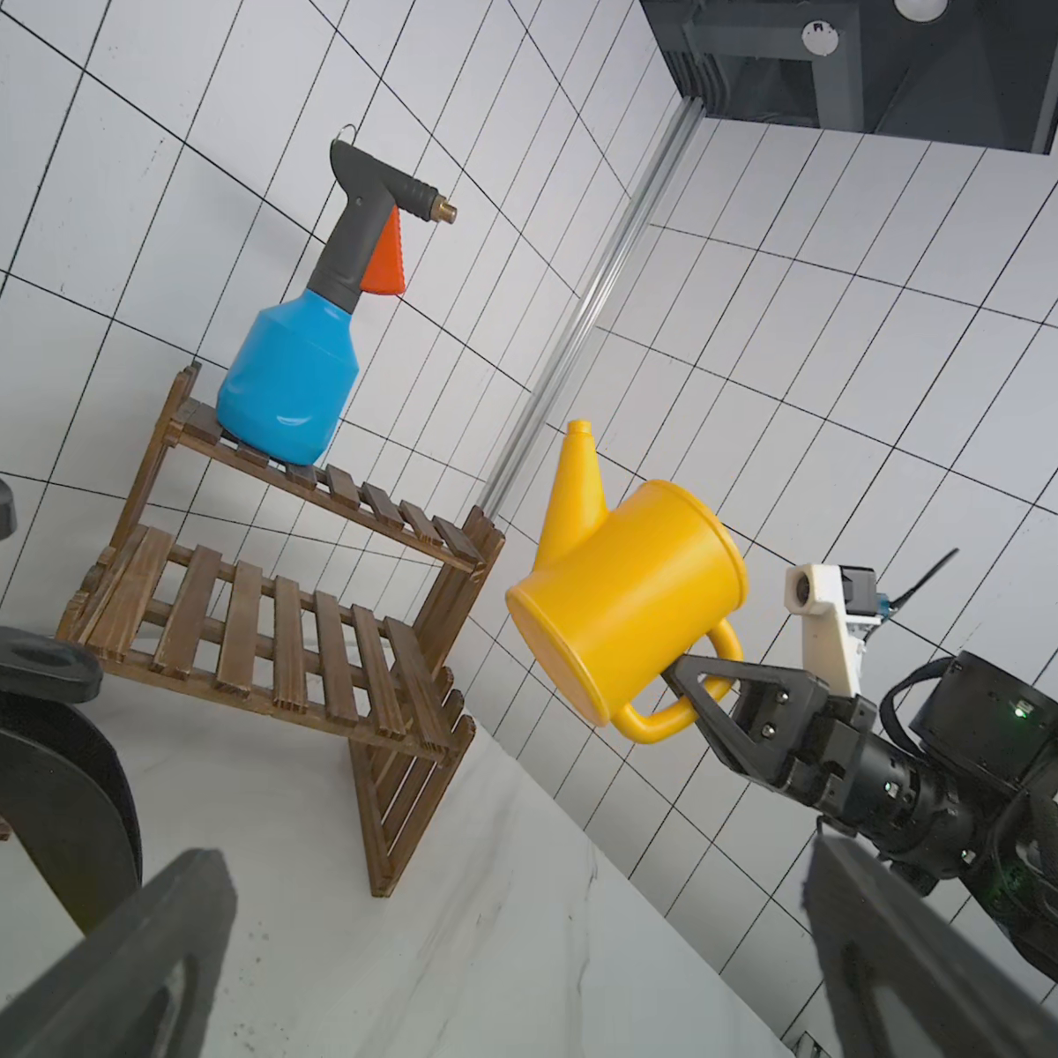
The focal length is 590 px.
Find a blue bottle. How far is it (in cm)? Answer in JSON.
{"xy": [291, 376], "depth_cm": 46.8}
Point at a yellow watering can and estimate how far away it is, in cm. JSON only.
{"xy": [637, 582], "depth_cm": 33.2}
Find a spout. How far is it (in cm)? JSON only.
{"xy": [579, 494], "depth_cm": 37.4}
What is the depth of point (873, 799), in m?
0.315
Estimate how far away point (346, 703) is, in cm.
45.8
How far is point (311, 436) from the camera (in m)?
0.496
